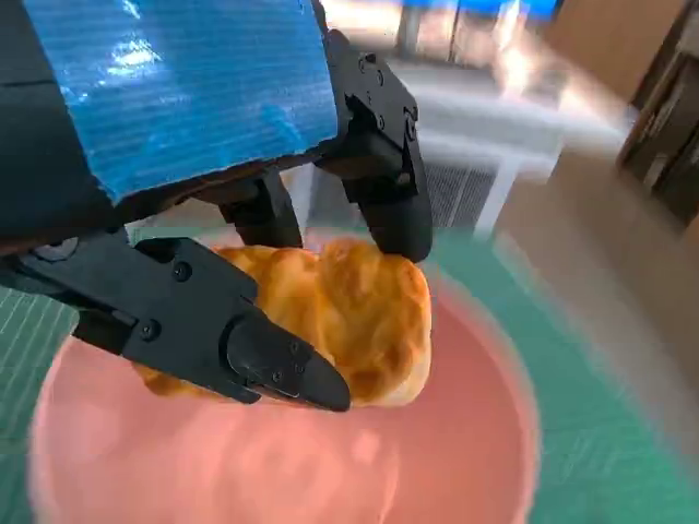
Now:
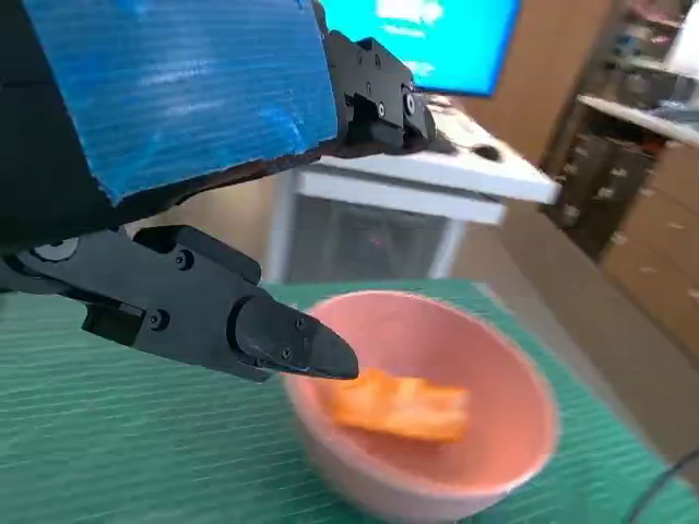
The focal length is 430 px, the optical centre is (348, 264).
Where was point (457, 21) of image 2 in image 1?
out of view
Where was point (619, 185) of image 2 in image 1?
out of view
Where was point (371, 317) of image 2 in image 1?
hidden
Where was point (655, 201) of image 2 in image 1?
out of view
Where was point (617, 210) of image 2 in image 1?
out of view
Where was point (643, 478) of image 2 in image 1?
out of view
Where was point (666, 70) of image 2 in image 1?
out of view
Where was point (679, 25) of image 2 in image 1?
out of view
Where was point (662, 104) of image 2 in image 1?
out of view
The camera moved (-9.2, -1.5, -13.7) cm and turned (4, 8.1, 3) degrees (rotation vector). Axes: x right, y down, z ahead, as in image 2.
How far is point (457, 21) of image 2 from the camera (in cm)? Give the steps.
In image 1: out of view, so can't triangulate
Depth ~ 101.5 cm
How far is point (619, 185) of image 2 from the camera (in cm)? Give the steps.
In image 1: out of view, so can't triangulate
Depth ~ 245.5 cm
